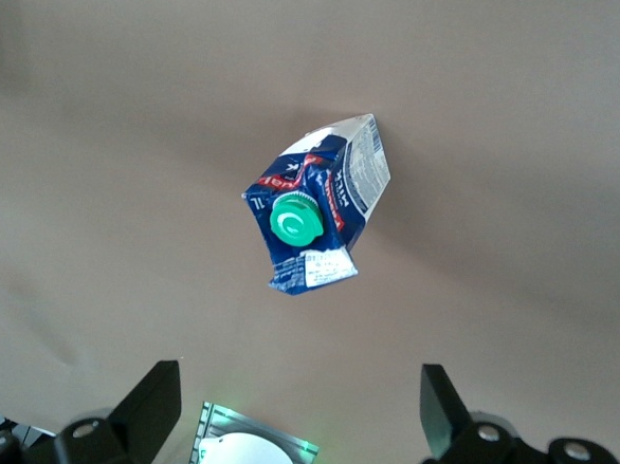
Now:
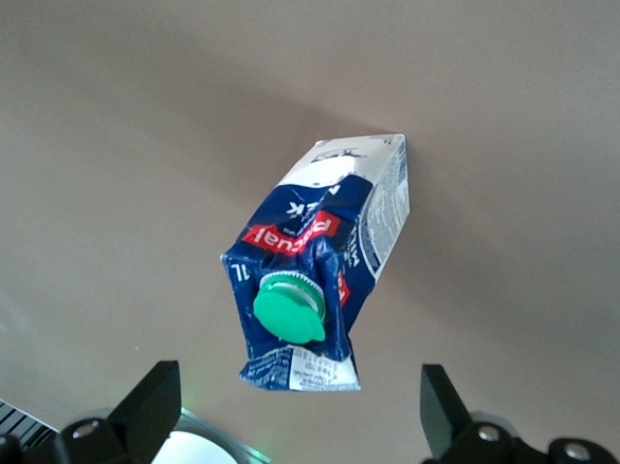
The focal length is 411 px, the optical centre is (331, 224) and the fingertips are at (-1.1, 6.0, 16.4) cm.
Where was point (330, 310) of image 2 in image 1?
[324, 213]
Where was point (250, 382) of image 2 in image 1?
[277, 286]
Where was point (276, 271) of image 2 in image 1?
[282, 194]
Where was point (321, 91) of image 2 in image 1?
[300, 92]
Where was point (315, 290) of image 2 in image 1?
[311, 201]
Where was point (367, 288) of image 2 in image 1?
[359, 223]
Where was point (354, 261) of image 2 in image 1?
[345, 202]
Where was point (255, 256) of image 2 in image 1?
[266, 189]
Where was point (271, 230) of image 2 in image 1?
[276, 178]
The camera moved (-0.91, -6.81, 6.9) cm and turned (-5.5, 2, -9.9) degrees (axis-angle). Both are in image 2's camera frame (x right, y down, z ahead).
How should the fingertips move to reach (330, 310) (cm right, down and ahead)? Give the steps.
Same point in image 1: (324, 213)
Lens distortion: small
Corrected for the turn = (324, 213) rotated by (5.5, -2, 9.9) degrees = (315, 171)
Disparity in y = 171 − 310 = -139 px
Pixels from centre = 171 − 224 = -53 px
Depth = (focal length × move down − pixels from centre × move ahead) / disparity = (411 × (-6.81) − (-53) × 6.9) / (-139) = (-2798.91 − (-365.7)) / (-139) = -2433.21 / (-139) = 17.5 cm
Right of the camera = (x − centre x) × depth / focal length = (330 − 331) × 17.5 / 411 = 0.0 cm
Down from the camera = (y − centre y) × depth / focal length = (310 − 224) × 17.5 / 411 = 3.7 cm
Offset = (right, down, depth) − fingertips = (0.0, 3.7, 17.5) − (-1.1, 6.0, 16.4) = (1.1, -2.3, 1.1) cm
Between the fingers? no
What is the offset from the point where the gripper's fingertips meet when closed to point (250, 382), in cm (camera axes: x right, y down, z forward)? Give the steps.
Same point in image 1: (277, 286)
Lens distortion: small
Corrected for the turn = (277, 286) rotated by (5.5, -2, 9.9) degrees = (256, 235)
Disparity in y = 235 − 382 = -147 px
Pixels from centre = 235 − 224 = 11 px
Depth = (focal length × move down − pixels from centre × move ahead) / disparity = (411 × (-6.81) − 11 × 6.9) / (-147) = (-2798.91 − 75.9) / (-147) = -2874.81 / (-147) = 19.6 cm
Right of the camera = (x − centre x) × depth / focal length = (250 − 331) × 19.6 / 411 = -3.9 cm
Down from the camera = (y − centre y) × depth / focal length = (382 − 224) × 19.6 / 411 = 7.5 cm
Offset = (right, down, depth) − fingertips = (-3.9, 7.5, 19.6) − (-1.1, 6.0, 16.4) = (-2.8, 1.5, 3.2) cm
Between the fingers? no
